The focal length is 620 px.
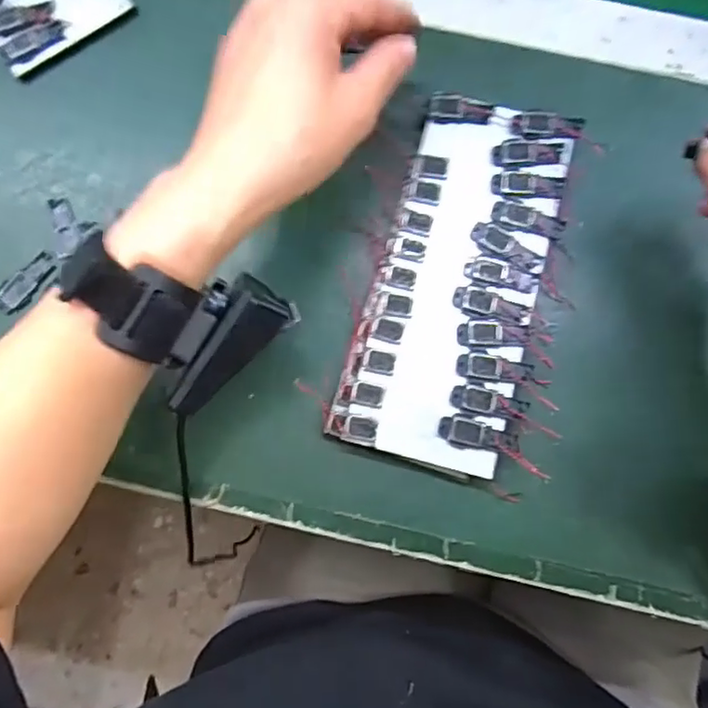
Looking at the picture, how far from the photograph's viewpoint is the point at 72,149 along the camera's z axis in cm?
35.9

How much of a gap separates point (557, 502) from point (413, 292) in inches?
5.34

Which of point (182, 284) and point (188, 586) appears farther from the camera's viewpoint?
point (188, 586)

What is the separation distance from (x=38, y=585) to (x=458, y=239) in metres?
1.00

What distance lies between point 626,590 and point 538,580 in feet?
0.15

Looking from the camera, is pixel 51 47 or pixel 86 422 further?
pixel 51 47

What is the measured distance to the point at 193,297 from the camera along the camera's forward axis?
262mm

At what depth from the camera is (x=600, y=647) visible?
467mm

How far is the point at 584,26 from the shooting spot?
36.1 centimetres

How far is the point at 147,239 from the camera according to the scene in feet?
0.80

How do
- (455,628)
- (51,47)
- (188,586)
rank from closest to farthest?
(51,47), (455,628), (188,586)

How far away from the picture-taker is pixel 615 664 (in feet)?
1.51

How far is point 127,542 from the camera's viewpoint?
1.06 metres

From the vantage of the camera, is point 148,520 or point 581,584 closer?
point 581,584

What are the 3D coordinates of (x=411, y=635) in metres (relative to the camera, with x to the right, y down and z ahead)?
(0.038, 0.186, 0.411)

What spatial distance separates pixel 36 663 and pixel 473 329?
102.5 cm

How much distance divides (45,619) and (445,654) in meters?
0.87

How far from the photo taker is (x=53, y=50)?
0.36 m

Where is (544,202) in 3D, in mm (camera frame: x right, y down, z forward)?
(105, -83, 335)

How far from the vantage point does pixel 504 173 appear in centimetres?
33.7

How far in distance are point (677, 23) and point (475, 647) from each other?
409mm

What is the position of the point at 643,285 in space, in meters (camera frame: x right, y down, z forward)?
(0.167, -0.039, 0.353)

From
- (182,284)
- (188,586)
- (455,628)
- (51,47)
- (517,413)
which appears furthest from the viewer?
(188,586)
